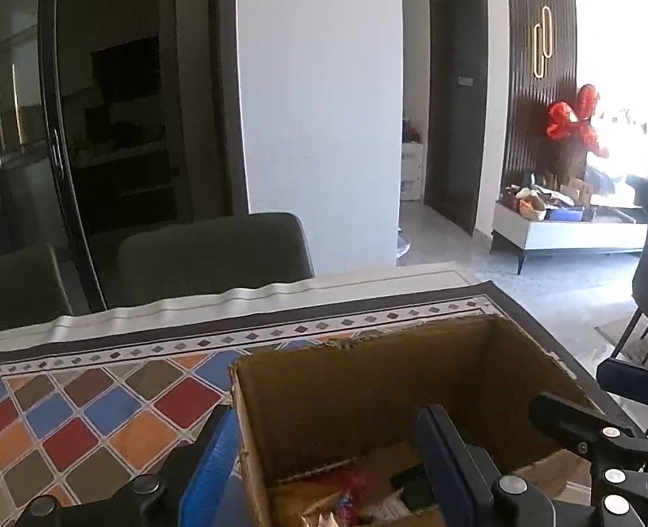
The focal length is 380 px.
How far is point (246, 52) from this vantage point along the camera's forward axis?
3.730 ft

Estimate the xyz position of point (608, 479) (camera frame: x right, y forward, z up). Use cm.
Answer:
(8.3, 7.1, -5.9)

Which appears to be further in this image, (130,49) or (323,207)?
(130,49)

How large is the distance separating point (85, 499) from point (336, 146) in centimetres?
131.1

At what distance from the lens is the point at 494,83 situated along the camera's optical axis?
2.26m

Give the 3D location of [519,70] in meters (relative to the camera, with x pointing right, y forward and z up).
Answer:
(1.293, 2.056, 1.357)

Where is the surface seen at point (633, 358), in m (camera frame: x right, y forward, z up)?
(1.633, 1.434, -0.430)

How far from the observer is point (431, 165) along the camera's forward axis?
3.50 m

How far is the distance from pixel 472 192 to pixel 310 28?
7.170ft

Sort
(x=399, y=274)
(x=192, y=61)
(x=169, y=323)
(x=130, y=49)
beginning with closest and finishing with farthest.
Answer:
1. (x=169, y=323)
2. (x=399, y=274)
3. (x=192, y=61)
4. (x=130, y=49)

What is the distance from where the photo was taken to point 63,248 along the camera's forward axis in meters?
1.38

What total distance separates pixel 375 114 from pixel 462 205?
6.649 ft

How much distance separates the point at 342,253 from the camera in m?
1.55

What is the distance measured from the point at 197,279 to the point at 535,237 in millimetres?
2177

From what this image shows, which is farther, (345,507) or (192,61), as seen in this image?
(192,61)

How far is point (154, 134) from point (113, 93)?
58.7cm

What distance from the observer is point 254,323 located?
57.1cm

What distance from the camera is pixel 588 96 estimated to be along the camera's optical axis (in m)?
2.08

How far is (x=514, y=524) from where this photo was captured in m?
0.06

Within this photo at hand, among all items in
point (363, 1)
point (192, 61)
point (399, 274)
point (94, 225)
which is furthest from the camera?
point (94, 225)

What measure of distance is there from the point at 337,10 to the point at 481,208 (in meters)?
2.03

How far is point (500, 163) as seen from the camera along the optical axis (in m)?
2.39

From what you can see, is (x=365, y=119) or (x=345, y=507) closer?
(x=345, y=507)
